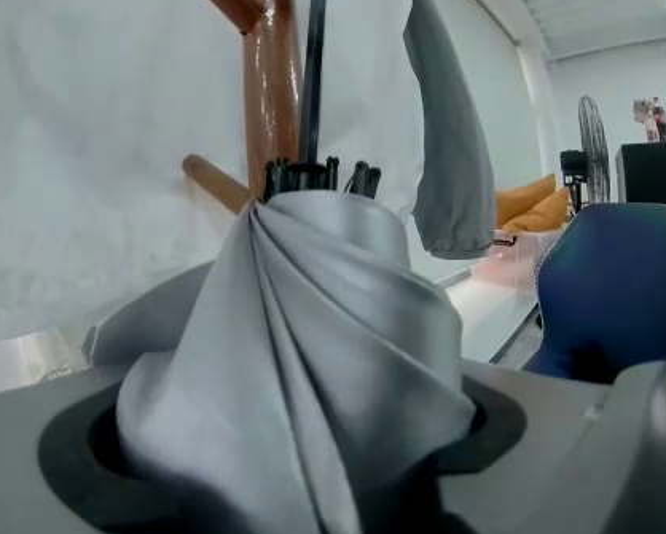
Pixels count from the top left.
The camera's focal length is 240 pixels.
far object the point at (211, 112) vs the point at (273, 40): the point at (211, 112)
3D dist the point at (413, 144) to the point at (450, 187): 8.4cm
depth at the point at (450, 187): 24.8cm
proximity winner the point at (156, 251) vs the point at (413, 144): the point at (156, 251)
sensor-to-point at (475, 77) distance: 108.4cm
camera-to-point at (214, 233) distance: 15.0cm
